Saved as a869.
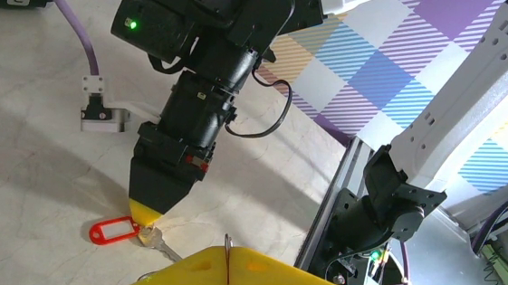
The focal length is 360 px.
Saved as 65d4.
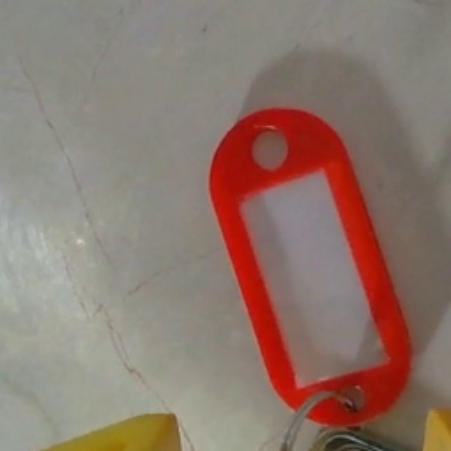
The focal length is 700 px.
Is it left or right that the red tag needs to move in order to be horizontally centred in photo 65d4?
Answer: left
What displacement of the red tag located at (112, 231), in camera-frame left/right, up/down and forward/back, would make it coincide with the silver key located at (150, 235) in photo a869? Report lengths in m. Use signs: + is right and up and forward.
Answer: [0.033, -0.008, 0.015]
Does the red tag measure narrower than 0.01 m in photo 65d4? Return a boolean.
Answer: false
